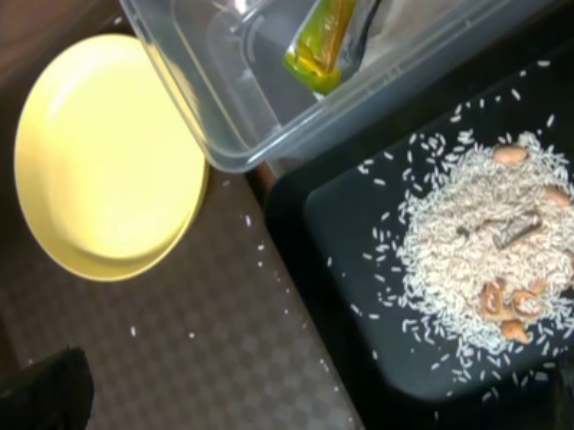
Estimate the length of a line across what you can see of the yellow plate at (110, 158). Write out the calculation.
Actual size ≈ 18.2 cm
Edges: (46, 67), (156, 261)
Size in pixels = sqrt((156 - 46)^2 + (261 - 67)^2) = 223 px
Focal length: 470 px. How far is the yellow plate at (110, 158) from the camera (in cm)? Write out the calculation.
Depth = focal length * actual size / size in pixels = 470 * 18.2 / 223 = 38.4 cm
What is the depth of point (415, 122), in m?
0.28
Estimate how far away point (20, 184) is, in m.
0.39
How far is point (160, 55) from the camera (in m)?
0.24
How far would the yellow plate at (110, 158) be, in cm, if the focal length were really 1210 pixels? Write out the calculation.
Depth = focal length * actual size / size in pixels = 1210 * 18.2 / 223 = 98.8 cm
